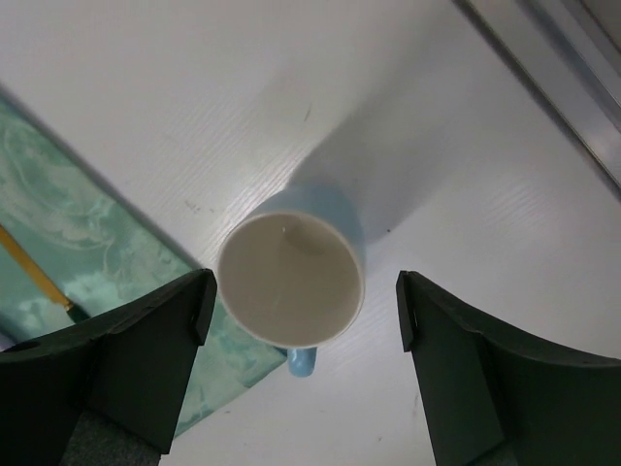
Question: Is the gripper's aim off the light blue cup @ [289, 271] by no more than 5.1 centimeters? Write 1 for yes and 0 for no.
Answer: 0

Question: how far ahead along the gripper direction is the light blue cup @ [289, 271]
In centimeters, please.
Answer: 6.9 centimeters forward.

